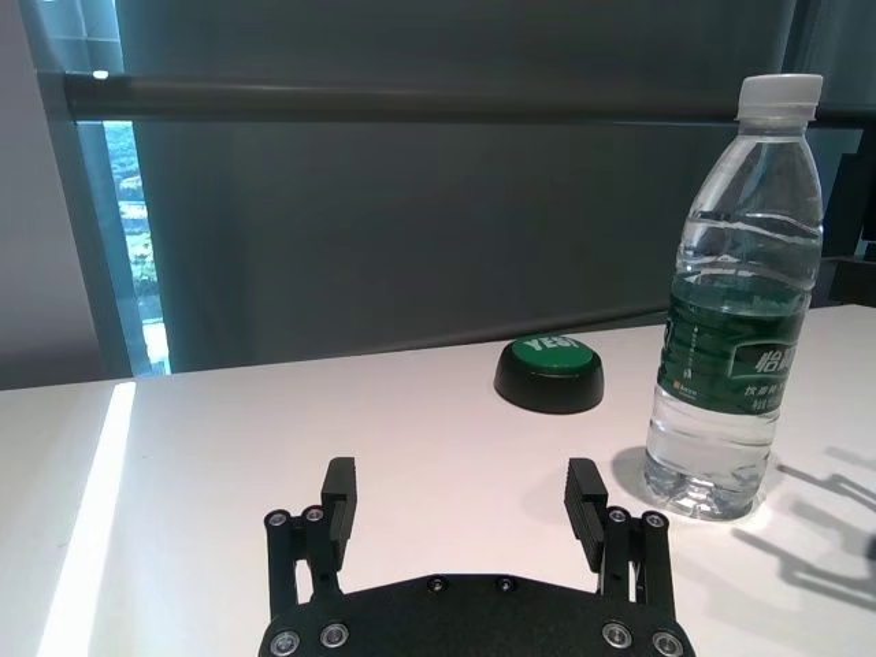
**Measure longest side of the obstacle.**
approximately 0.216 metres

